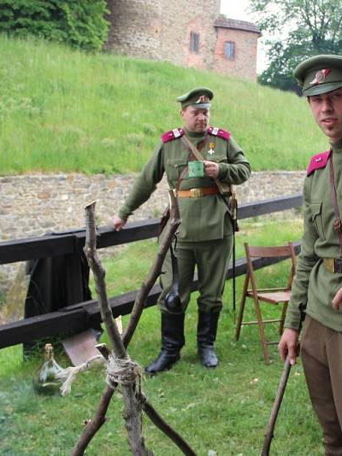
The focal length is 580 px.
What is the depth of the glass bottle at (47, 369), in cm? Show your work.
Endpoints: (50, 343), (45, 395)
True span ≈ 34.4 cm
Apparent span = sqrt((50 - 45)^2 + (395 - 343)^2) = 52 px
Distance = focal length * true span / apparent span = 580 * 34.4 / 52 = 383.7 cm
